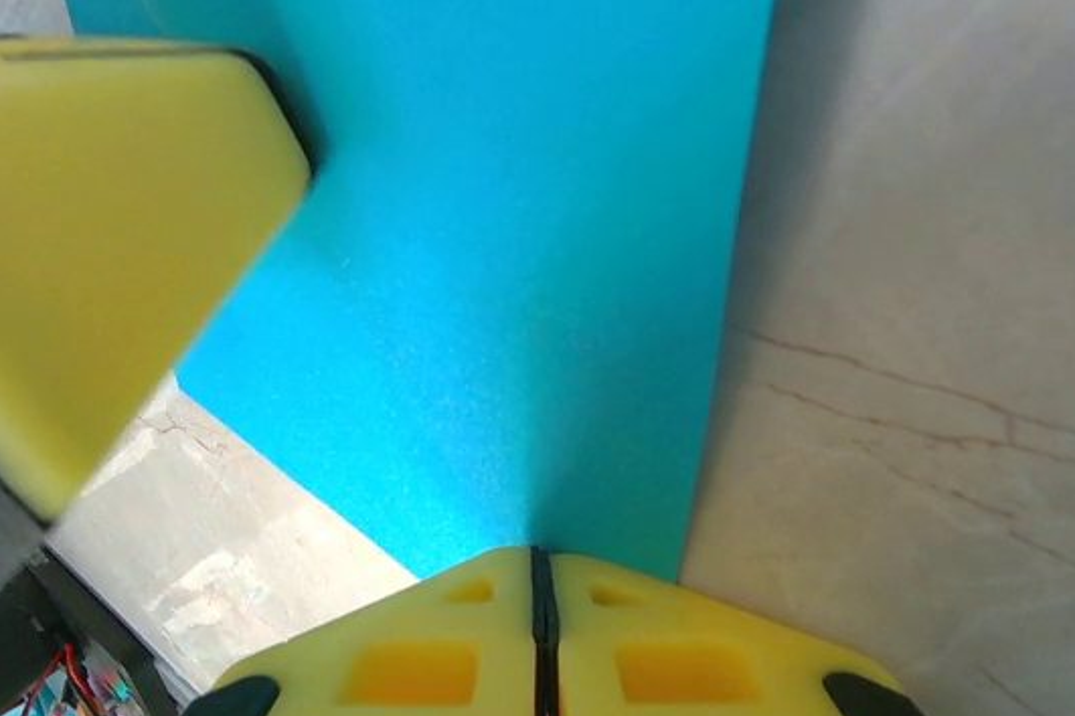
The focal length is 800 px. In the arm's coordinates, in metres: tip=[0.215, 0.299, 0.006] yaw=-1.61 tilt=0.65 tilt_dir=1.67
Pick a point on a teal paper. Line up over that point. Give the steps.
Teal paper: pixel (503, 5)
Going straight down, the gripper lands at: (554, 583)
Offset right in the picture ≈ -0.003 m
Offset up in the picture ≈ 0.066 m
Picture right, in the arm's axes = (cos(yaw), sin(yaw)) = (cos(-1.61), sin(-1.61)) = (-0.039, -0.999)
Picture up, in the arm's axes = (-sin(yaw), cos(yaw)) = (0.999, -0.039)
Move = offset right × picture right + offset up × picture up = -0.003 × (-0.039, -0.999) + 0.066 × (0.999, -0.039) = (0.066, 0.000) m
Goal = tip + move = (0.215, 0.299) + (0.066, 0.000) = (0.281, 0.299) m
Distance to move = √(0.066² + 0.000²) = 0.066 m
Already lined up (within 0.02 m)? 0.066 ≥ 0.02, so no
